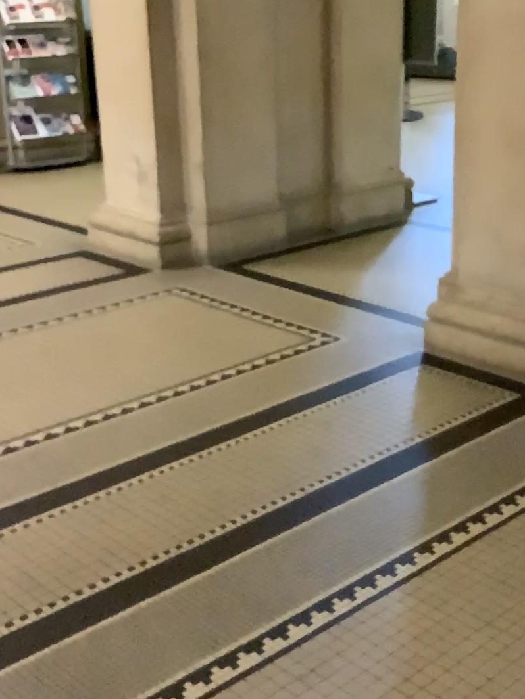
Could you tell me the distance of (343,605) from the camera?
2.69m

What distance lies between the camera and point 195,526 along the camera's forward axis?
3.11 m

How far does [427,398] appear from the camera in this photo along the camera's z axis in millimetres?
3983

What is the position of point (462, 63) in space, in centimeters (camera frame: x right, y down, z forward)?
(79, -113, 411)

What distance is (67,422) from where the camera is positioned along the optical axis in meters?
3.86

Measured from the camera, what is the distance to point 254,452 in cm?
358

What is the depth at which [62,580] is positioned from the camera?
2.84 metres

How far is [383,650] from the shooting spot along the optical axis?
98.9 inches

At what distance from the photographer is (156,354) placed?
4502 mm

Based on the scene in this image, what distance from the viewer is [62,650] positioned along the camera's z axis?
2.56 meters
